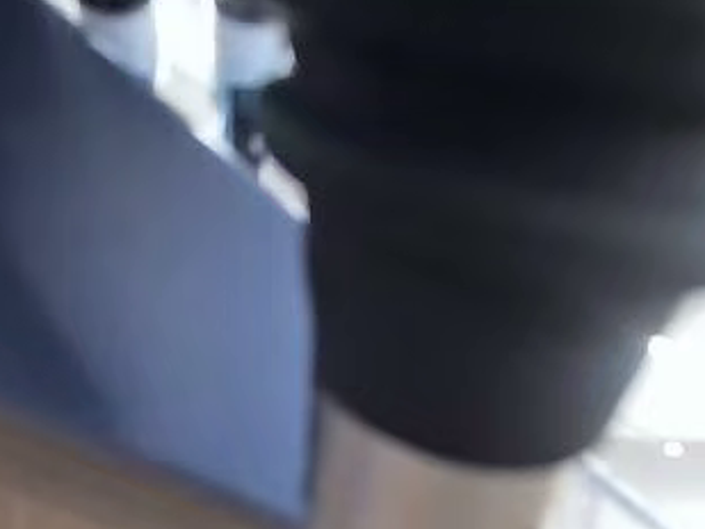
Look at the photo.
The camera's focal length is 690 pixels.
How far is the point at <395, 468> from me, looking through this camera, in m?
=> Roughly 0.07 meters from the viewpoint.
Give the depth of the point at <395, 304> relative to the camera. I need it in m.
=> The camera is 0.07 meters from the point at <395, 304>.
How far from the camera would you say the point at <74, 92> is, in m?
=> The camera is 0.09 meters from the point at <74, 92>.
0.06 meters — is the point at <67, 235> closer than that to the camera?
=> no
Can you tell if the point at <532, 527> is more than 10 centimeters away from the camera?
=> no
